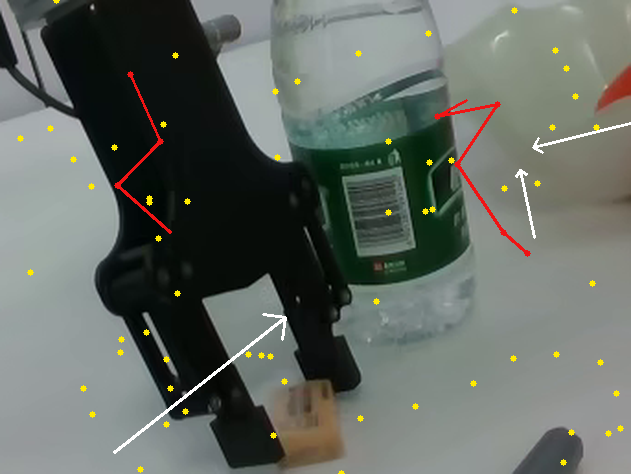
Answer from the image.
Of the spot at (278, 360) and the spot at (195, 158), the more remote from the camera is the spot at (278, 360).
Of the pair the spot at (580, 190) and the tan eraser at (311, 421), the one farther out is the spot at (580, 190).
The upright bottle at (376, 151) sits 379 mm from the camera.
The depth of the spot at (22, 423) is 416 mm.
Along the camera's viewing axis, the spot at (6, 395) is 439 mm out.
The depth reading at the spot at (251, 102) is 763 mm.
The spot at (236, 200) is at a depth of 327 mm.
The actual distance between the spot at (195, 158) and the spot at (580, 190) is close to 226 mm.
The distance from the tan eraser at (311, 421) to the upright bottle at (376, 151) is 94 mm.
